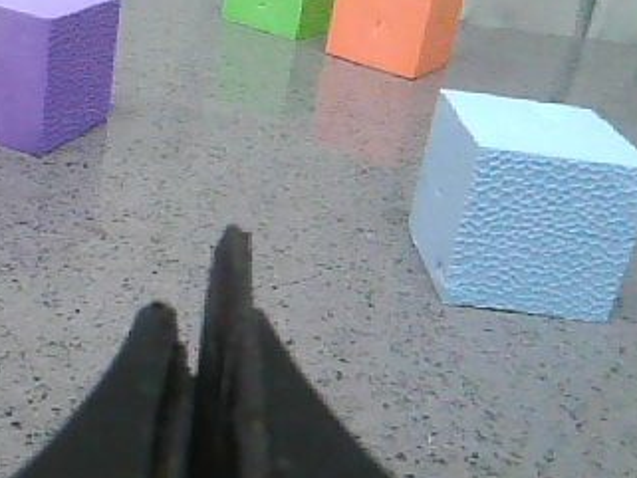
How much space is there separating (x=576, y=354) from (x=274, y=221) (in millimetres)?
121

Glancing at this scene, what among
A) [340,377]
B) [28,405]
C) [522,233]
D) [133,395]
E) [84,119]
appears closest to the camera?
[133,395]

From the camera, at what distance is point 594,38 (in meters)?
0.796

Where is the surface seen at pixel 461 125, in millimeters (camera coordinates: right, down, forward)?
(50, -40, 349)

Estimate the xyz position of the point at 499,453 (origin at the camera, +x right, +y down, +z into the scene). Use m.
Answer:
(0.048, 0.058, 0.280)

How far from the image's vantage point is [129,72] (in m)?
0.524

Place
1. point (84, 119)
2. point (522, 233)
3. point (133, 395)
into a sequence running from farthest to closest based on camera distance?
point (84, 119)
point (522, 233)
point (133, 395)

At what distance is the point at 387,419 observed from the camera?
283 mm

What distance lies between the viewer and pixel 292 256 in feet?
1.186

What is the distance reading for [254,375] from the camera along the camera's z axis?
0.093 meters

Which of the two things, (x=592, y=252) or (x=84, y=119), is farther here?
(x=84, y=119)

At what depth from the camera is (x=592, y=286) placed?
354 millimetres

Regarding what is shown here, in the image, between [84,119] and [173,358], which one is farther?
[84,119]

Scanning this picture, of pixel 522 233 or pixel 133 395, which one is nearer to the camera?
pixel 133 395

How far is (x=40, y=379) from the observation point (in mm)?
268

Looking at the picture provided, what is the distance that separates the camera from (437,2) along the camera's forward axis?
0.590m

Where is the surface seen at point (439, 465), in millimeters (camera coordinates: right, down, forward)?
(31, 59, 270)

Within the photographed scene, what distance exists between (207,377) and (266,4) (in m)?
0.562

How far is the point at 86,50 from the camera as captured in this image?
16.18 inches

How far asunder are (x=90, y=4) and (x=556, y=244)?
0.213 m

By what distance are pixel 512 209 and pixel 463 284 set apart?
0.032m

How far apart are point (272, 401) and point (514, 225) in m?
0.260
